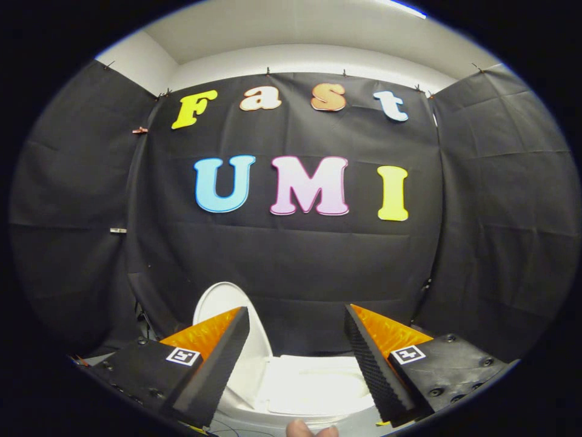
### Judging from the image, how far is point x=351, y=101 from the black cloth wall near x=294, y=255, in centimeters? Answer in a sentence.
The distance from point x=351, y=101 to the black cloth wall near x=294, y=255 is 101.0 centimetres.

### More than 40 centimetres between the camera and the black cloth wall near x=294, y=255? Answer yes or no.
Yes.

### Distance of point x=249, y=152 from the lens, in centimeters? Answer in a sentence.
Point x=249, y=152 has a depth from the camera of 90.8 centimetres.

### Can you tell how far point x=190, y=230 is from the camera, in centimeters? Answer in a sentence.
In this image, the depth of point x=190, y=230 is roughly 92.6 centimetres.

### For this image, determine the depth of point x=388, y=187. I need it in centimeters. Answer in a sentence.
The camera's distance to point x=388, y=187 comes out to 85.3 centimetres.

